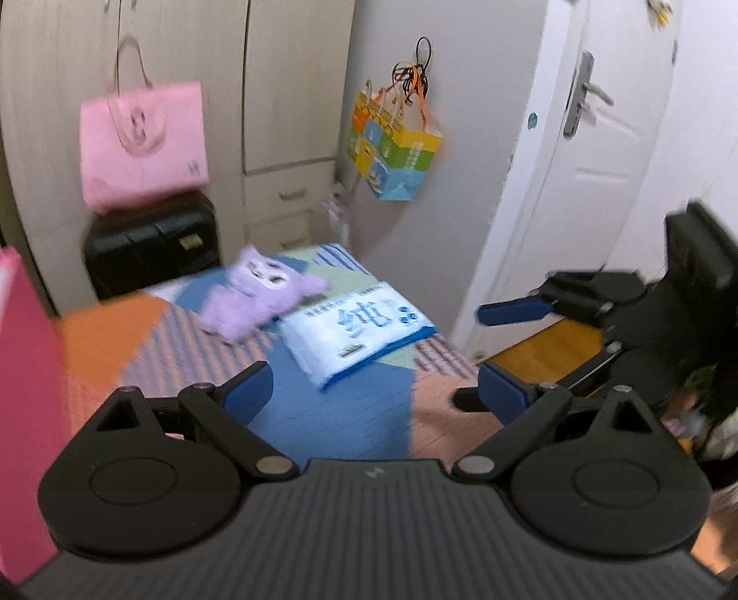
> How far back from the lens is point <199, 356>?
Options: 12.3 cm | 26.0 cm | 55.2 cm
26.0 cm
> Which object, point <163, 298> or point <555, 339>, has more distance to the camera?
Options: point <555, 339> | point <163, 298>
point <555, 339>
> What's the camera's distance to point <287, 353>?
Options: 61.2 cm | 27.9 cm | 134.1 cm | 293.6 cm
27.9 cm
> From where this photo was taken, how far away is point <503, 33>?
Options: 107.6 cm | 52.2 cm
52.2 cm
